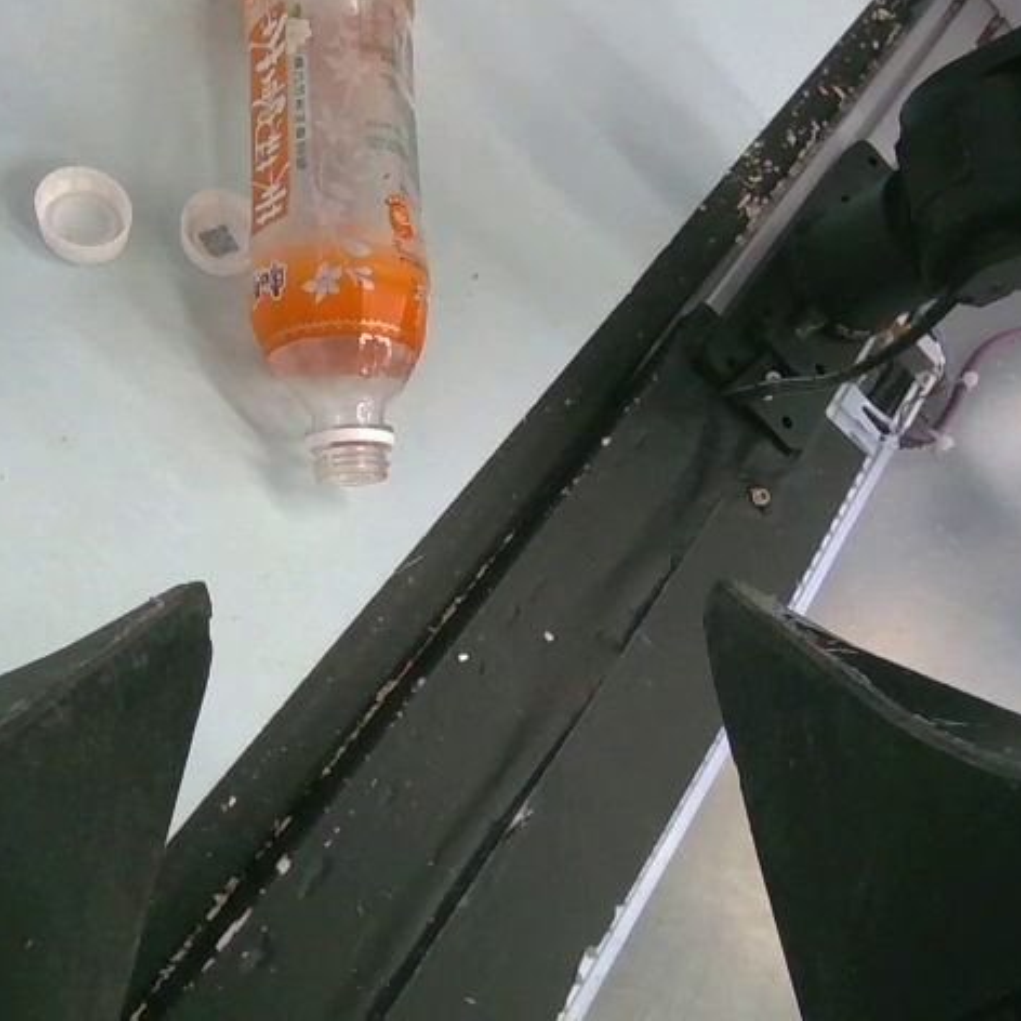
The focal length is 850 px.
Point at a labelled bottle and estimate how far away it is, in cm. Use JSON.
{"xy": [338, 297], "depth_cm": 27.3}
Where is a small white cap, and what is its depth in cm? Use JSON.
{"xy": [83, 208], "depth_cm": 30.2}
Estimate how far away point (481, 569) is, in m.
0.34
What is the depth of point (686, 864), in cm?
34.7
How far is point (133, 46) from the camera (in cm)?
32.4
